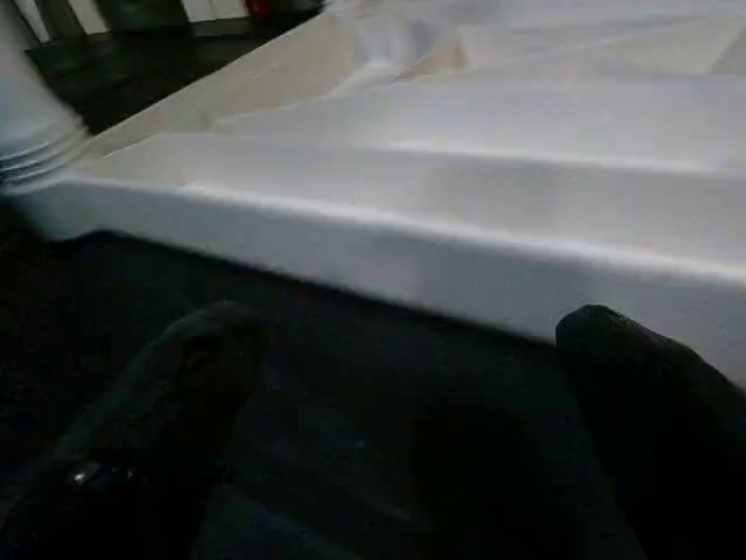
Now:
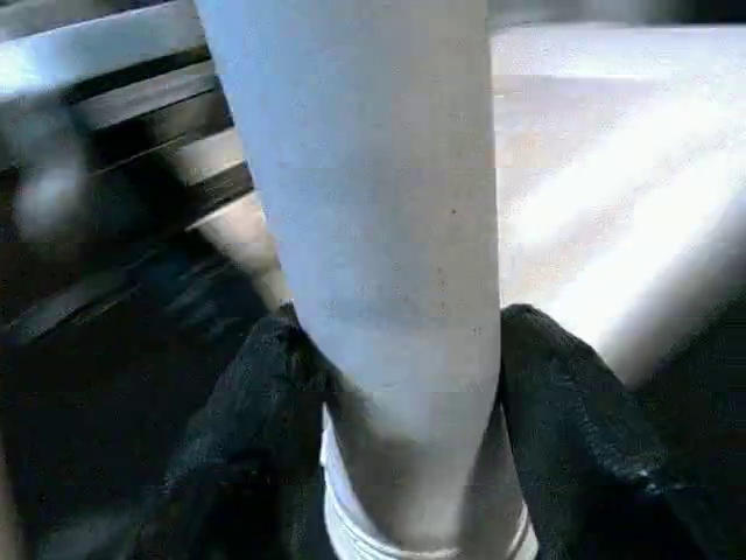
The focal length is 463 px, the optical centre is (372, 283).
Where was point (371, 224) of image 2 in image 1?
moved
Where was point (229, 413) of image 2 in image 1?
on the gripper
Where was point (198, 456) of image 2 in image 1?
on the gripper
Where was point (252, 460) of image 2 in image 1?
on the gripper
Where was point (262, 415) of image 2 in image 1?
on the gripper
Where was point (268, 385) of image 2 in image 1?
on the gripper
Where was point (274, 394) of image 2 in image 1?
on the gripper
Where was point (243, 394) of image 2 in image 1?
on the gripper
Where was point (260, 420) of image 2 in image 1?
on the gripper
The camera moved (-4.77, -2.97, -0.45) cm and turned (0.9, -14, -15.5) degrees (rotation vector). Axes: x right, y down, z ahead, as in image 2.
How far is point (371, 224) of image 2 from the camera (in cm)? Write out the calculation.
Same point in image 1: it moved, so can't triangulate
Depth: about 5.7 cm
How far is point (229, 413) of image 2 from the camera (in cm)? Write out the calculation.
Same point in image 1: it moves with the camera, so can't triangulate
Depth: about 6.2 cm
